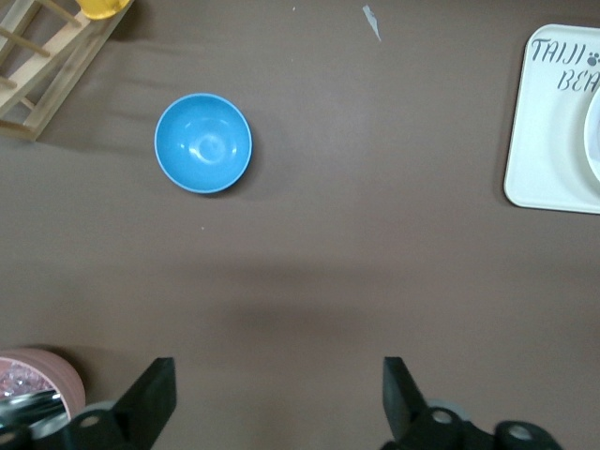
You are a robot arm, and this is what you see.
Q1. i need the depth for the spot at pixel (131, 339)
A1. 58.3 cm

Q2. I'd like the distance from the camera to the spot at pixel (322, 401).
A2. 59.8 cm

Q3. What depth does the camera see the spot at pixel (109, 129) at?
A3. 54.3 cm

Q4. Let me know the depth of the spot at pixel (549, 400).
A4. 59.8 cm

